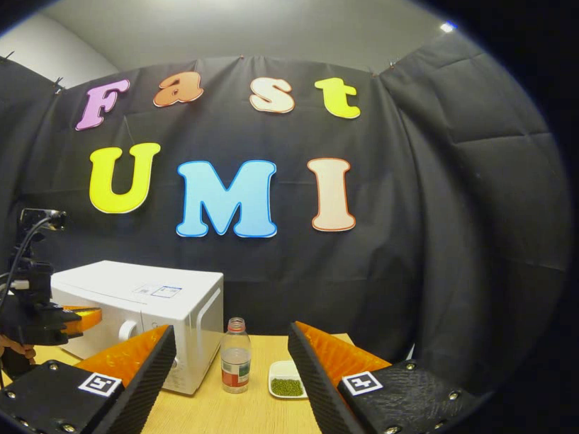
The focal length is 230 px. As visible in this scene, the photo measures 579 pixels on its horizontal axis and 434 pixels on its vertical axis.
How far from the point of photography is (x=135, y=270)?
0.514 meters

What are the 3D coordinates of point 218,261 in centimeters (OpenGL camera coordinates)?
(-25.0, -18.2, -76.9)

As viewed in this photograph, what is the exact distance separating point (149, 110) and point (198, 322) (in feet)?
3.257

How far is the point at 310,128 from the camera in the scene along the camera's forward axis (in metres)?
0.879

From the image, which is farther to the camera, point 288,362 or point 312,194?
point 312,194

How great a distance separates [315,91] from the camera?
916 millimetres

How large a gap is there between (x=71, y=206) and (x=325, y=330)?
1.235 m

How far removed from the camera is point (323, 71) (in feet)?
3.113

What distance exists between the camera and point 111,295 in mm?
308

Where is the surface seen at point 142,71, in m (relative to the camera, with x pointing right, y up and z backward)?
(-0.706, 0.943, -0.799)

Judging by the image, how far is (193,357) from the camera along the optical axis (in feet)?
1.025

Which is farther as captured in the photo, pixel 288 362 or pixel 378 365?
pixel 288 362

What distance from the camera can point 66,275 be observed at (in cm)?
34.4

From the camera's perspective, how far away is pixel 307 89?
0.914 meters

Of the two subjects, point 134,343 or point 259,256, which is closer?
point 134,343

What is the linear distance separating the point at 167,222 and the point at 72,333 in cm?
61.7

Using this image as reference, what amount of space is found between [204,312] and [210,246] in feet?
1.383
